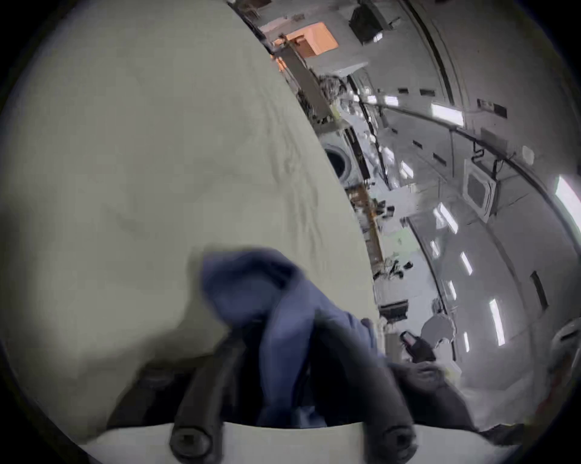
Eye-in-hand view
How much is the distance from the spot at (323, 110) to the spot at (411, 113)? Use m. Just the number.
5.57
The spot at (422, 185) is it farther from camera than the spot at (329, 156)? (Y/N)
Y
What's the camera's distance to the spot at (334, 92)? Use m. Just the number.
1.17
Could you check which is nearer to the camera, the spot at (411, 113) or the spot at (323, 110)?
spot at (323, 110)
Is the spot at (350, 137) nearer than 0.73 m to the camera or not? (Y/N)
N
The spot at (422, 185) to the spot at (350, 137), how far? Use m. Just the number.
6.79
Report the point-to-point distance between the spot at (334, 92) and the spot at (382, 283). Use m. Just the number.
5.01
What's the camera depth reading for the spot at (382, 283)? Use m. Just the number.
4.60
